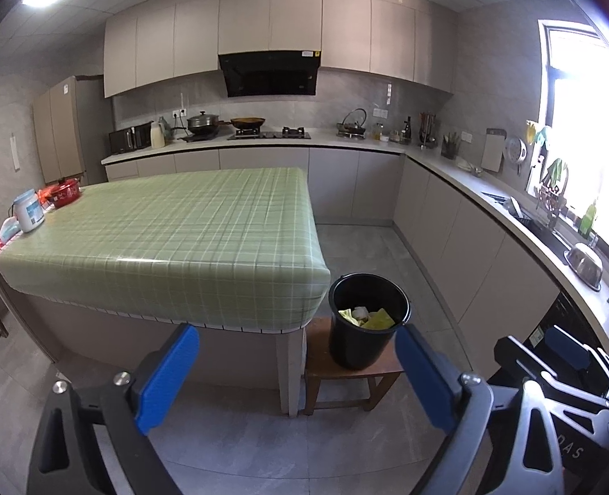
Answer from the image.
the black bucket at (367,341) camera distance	62.0 centimeters.
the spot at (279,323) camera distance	52.1 centimeters.
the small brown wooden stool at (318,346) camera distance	81.7 centimeters.
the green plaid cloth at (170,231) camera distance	55.7 centimeters.
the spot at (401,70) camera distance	173.4 centimeters.
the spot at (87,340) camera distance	88.7 centimeters.
